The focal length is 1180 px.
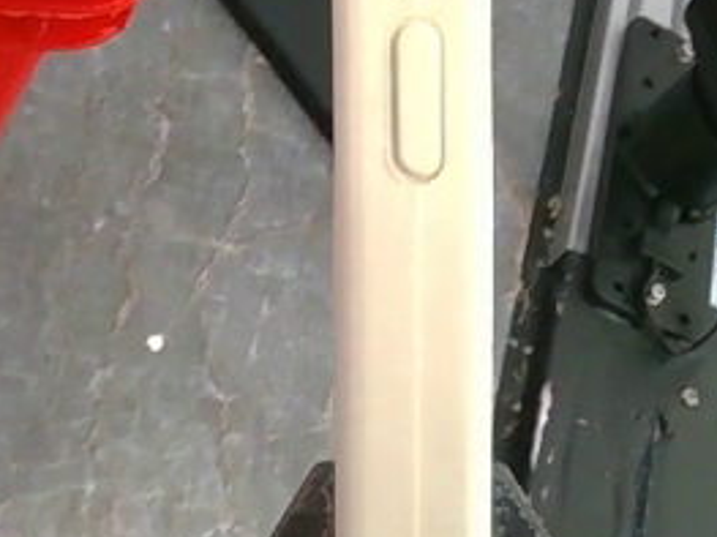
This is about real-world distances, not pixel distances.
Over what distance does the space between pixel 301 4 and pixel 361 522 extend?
513mm

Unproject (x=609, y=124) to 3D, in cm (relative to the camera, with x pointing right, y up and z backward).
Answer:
(13.5, 7.7, -62.8)

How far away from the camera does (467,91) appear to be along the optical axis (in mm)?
88

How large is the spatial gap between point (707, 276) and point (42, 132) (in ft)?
1.100

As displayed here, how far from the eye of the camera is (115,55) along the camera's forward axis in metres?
0.533

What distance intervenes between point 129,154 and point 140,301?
6.9cm

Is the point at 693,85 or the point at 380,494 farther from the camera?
the point at 693,85

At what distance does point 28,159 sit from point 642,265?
0.976 feet

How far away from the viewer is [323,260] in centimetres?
52.8

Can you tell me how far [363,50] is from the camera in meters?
0.088

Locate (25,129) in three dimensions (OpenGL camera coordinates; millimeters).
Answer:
(-136, 57, -497)

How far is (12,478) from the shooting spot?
0.430 m

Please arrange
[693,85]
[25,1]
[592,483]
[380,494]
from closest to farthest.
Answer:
[380,494]
[25,1]
[592,483]
[693,85]

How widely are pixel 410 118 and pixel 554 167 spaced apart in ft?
1.769

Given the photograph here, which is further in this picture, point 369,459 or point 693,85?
point 693,85

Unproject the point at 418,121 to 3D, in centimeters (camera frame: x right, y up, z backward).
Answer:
(0.5, 1.1, -8.8)

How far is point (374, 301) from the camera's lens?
88 mm

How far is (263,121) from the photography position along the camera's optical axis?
21.64 inches

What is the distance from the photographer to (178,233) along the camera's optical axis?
0.505 metres

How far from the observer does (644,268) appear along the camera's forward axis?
1.934 ft

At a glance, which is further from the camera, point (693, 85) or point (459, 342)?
point (693, 85)

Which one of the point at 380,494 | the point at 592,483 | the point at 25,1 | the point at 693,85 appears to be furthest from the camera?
the point at 693,85

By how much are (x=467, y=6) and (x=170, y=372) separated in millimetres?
399
